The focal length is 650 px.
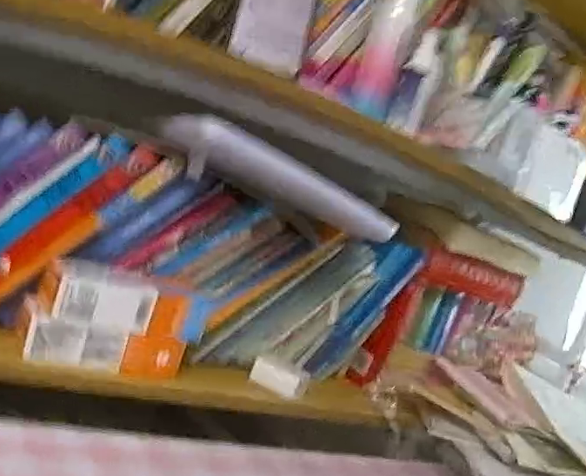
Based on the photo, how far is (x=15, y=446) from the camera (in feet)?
1.416

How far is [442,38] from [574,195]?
26.7cm

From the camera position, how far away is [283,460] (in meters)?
0.585

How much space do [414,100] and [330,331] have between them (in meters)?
0.279

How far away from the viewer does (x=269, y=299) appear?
67.4cm

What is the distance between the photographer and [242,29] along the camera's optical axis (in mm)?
553

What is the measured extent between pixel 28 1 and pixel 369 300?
1.630 ft

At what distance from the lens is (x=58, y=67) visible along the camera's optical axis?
609mm

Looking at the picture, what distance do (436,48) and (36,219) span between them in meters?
0.423

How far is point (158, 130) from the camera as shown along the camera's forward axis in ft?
1.891

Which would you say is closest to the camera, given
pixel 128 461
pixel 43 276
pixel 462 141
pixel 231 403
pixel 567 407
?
pixel 128 461

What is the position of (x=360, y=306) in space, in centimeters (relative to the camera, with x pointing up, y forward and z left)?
(-7.7, 75.0, -7.8)

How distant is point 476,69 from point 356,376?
0.387 meters

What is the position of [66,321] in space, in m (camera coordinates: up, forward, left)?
(-0.065, 0.500, 0.183)

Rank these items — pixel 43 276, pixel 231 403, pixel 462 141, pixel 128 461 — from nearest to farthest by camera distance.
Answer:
pixel 128 461 → pixel 43 276 → pixel 231 403 → pixel 462 141

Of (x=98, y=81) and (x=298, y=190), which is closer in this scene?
(x=298, y=190)

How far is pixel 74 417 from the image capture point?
0.545m

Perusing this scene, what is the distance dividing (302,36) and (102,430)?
0.410 meters

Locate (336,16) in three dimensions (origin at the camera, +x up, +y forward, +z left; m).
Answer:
(0.224, 0.625, -0.049)

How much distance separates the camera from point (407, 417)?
71.5 centimetres

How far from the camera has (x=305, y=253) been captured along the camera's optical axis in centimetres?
67.1

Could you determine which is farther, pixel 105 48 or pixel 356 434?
pixel 356 434

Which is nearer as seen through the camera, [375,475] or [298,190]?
[298,190]
